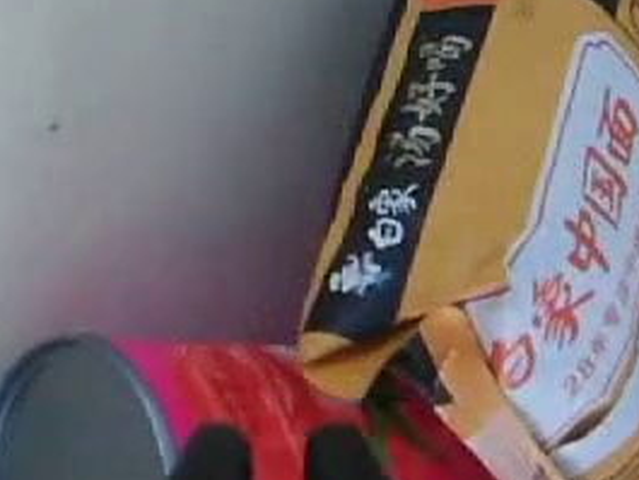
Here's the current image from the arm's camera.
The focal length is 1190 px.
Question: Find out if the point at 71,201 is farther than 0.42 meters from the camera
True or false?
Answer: False.

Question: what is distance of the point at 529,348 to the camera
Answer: ~0.202 meters.

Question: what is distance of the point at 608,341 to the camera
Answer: ~0.213 meters.

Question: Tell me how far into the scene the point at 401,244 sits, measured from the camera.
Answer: ~0.196 meters.

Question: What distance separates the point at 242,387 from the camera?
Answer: ~0.213 meters.

